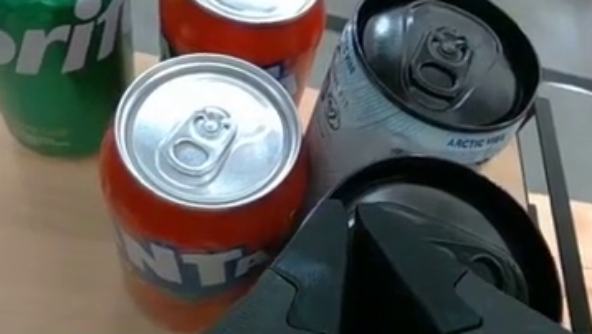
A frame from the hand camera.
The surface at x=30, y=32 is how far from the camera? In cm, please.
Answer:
19.5 cm
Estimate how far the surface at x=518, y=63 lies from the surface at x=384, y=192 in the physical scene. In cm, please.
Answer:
6.0 cm
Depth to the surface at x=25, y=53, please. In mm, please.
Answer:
202 mm
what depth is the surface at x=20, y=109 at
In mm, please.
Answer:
237 mm
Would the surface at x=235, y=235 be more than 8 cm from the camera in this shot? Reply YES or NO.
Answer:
YES
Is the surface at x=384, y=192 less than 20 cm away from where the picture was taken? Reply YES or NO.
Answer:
YES
